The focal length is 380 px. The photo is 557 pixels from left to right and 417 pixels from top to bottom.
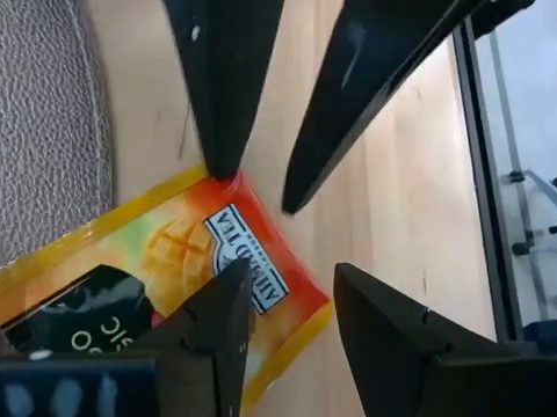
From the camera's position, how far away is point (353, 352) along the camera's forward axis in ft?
0.301

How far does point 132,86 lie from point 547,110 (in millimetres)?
2538

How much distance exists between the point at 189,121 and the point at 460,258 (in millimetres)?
129

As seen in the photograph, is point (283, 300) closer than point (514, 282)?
Yes

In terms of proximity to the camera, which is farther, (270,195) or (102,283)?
(270,195)

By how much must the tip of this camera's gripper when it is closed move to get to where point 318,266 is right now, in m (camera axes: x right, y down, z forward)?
(0.009, 0.000, 0.018)

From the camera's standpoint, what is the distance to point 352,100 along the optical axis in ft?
0.248

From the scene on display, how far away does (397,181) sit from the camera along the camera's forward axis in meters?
0.160

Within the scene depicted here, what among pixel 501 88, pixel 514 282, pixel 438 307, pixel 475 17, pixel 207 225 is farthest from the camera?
pixel 501 88

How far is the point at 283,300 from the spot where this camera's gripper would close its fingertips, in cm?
1.1

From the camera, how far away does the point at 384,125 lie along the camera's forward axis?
16.6cm

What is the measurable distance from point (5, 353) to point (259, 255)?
68 mm

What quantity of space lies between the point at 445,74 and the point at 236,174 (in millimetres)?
146

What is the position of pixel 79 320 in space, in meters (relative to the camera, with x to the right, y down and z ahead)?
(-0.047, 0.026, 0.085)

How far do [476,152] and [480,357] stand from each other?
0.532ft

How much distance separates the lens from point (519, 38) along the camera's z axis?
86.07 inches

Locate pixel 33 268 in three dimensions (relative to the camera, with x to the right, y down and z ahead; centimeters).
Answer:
(-5.7, 1.4, 8.3)

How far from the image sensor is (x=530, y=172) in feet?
6.004

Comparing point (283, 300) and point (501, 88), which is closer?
point (283, 300)

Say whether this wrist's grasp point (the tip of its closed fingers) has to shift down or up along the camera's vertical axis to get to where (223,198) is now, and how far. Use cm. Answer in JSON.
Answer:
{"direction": "up", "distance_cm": 2.3}

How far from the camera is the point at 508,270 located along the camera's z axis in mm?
180

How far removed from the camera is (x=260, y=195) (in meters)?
0.123

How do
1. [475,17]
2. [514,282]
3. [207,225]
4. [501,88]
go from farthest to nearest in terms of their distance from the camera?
[501,88], [475,17], [514,282], [207,225]

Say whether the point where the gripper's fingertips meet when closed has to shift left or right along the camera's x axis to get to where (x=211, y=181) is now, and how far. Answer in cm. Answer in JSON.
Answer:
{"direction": "left", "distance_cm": 2.5}

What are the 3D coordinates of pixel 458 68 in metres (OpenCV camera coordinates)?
(0.099, -0.077, 0.212)

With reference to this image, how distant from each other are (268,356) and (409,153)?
4.28 inches

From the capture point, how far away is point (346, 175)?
14.6cm
